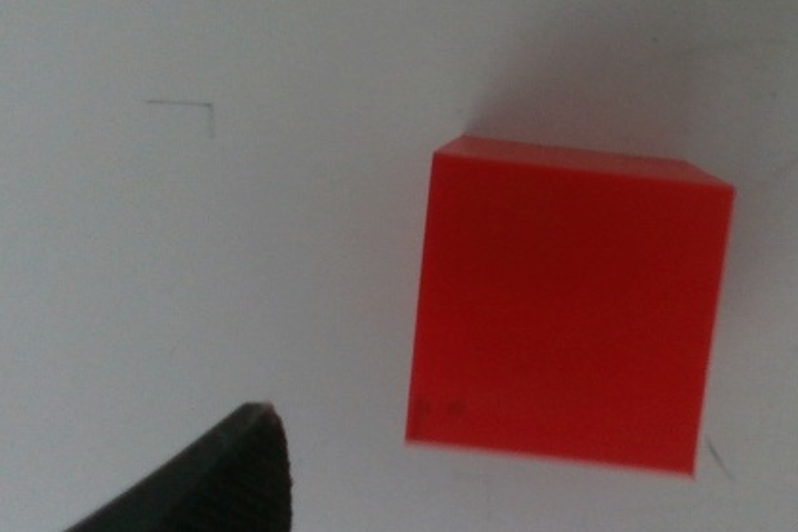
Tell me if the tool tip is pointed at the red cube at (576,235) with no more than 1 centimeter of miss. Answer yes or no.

no

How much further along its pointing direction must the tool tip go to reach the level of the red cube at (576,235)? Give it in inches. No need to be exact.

Measured along the approach axis, the fingertips are short of the red cube at (576,235) by 1 inch.

